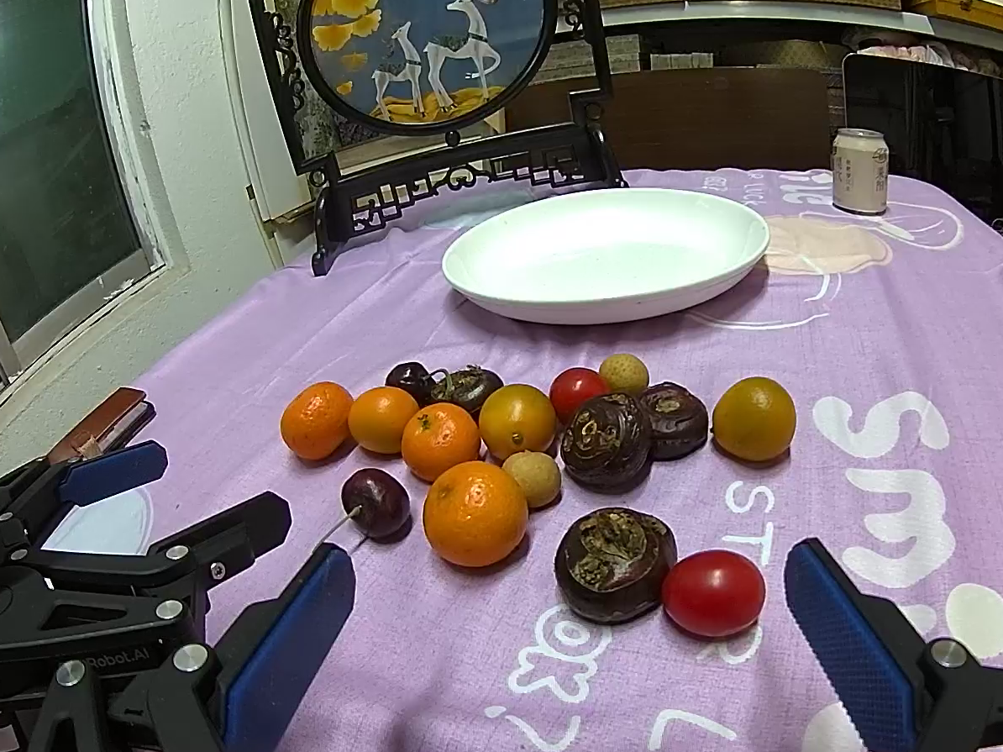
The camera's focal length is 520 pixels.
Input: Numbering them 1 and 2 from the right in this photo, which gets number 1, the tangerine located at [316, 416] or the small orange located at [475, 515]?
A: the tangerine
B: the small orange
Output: B
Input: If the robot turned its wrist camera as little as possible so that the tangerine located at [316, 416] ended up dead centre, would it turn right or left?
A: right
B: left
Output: B
